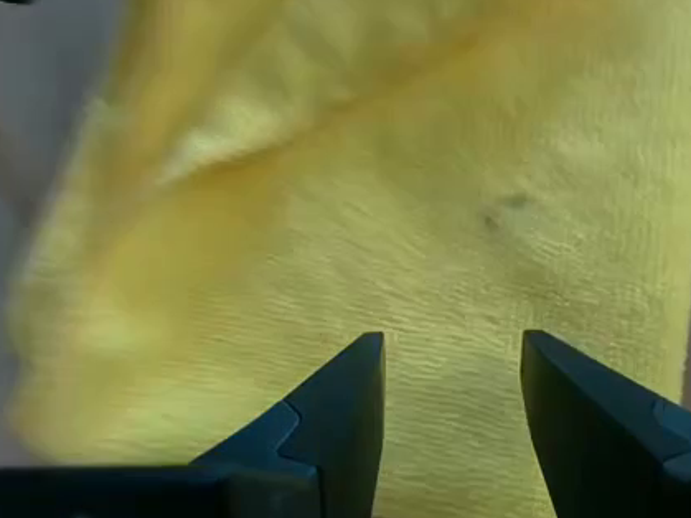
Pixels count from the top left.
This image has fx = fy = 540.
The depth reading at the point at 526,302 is 4.6 in.
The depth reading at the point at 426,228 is 4.8 in.
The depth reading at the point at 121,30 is 6.2 in.
